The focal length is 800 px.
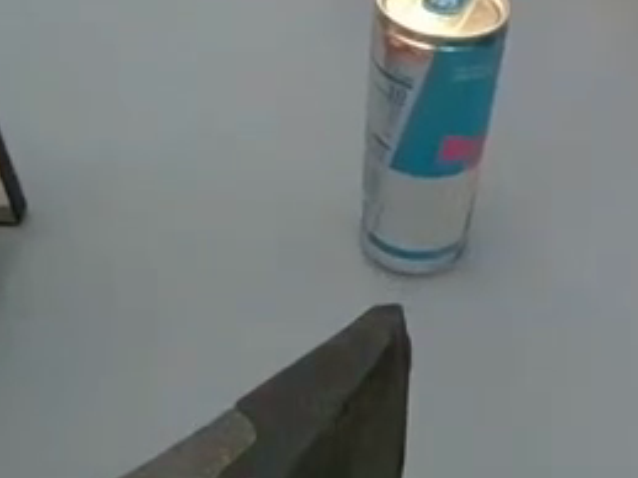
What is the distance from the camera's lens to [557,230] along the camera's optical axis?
0.417 meters

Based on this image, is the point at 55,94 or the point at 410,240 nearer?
the point at 410,240

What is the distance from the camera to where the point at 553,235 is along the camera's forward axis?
0.414 meters

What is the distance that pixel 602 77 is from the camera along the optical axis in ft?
1.700

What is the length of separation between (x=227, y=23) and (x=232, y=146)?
0.125 m

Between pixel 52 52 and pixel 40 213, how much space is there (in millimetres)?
136

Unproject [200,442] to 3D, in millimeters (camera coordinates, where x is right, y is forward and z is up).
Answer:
(-10, 72, -17)

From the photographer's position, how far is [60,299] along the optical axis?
0.382m

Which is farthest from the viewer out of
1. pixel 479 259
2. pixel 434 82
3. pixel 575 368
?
pixel 479 259

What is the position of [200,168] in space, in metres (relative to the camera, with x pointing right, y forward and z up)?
(-0.061, 0.445, 0.038)

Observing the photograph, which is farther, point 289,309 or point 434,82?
point 289,309

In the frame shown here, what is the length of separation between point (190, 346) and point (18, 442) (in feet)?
0.237

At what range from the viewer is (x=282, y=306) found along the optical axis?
378 mm

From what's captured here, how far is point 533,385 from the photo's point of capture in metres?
0.347

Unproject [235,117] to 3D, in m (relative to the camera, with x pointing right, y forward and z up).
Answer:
(-0.046, 0.476, 0.070)

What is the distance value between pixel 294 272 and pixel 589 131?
0.214m

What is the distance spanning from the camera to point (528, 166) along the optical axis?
453mm

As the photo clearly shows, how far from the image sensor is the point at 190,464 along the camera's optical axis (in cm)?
6.8

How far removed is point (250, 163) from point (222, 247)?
6.3 centimetres

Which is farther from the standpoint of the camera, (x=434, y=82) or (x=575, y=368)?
(x=575, y=368)

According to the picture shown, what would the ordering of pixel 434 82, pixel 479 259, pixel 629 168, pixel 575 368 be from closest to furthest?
1. pixel 434 82
2. pixel 575 368
3. pixel 479 259
4. pixel 629 168

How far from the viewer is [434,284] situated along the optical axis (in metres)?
0.390

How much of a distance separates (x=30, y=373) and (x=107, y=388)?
32 mm
